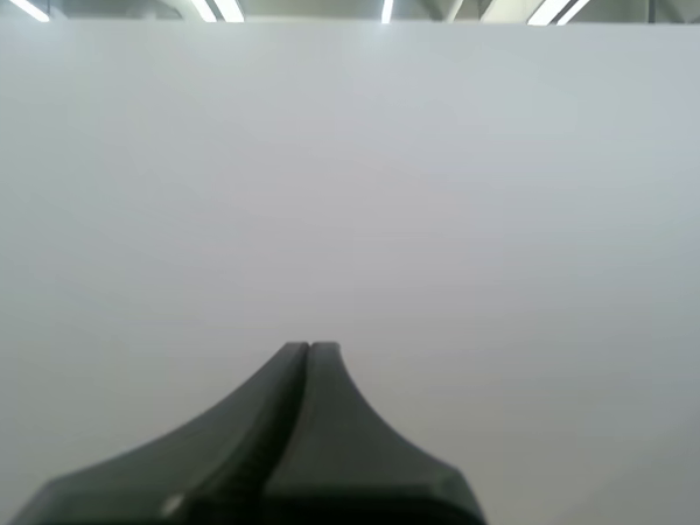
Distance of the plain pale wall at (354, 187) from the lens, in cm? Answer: 44.8
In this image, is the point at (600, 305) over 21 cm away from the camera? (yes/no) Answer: yes
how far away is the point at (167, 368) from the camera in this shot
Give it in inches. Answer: 18.5
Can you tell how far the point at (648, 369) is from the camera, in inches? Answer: 18.5
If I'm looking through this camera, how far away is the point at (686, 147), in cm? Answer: 44.8
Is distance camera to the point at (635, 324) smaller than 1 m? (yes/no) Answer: yes
